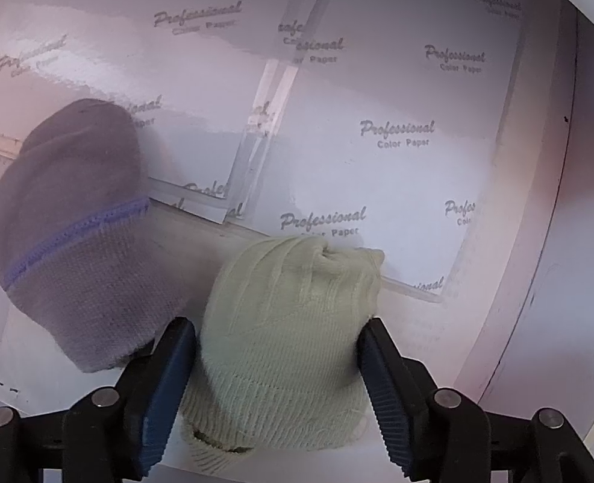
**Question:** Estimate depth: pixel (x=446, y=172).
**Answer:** 16.2 cm

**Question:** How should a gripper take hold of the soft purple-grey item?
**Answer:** Pinch the fabric gently from both sides

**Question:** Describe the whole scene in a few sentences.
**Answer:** Two black gripper fingers are on either side of a bundled, pale green ribbed knit item. A folded purple-grey knit item with a bluish-purple stripe lies to its left. Behind them, sheets printed with the words "Professional Color Paper" lie on a pale surface.

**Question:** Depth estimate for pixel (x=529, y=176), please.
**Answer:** 17.3 cm

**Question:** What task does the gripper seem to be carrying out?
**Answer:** Picking up or placing a sock

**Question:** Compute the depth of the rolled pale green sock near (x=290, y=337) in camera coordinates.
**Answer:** 12.2 cm

